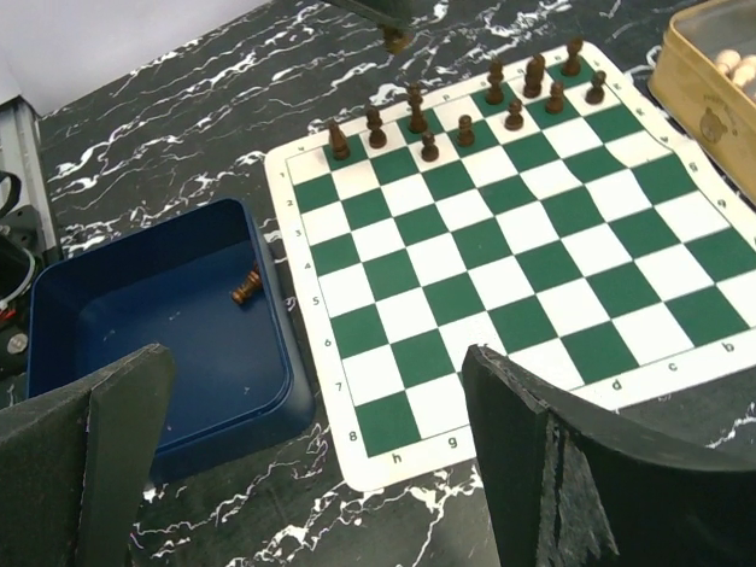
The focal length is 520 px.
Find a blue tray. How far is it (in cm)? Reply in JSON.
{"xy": [136, 294], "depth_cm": 45.7}
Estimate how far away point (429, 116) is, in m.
0.490
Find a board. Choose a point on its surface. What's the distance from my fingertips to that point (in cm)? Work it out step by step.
Where the fingertips would meet: pixel (314, 357), depth ~ 14.9 cm
Board: pixel (566, 246), depth ~ 39.0 cm
Ahead = object depth - fingertip depth = 39.0 - 14.9 = 24.1 cm
Right of the fingertips ~ 17.5 cm
Down from the fingertips ~ -5.4 cm
Straight-line distance = sqrt(ahead**2 + right**2 + down**2) = sqrt(24.1**2 + 17.5**2 + (-5.4)**2) = 30.3 cm
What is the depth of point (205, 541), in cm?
34.0
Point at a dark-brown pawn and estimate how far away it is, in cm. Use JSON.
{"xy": [339, 141], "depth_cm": 46.9}
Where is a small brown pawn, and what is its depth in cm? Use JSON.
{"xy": [432, 151], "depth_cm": 45.7}
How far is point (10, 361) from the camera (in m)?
0.446
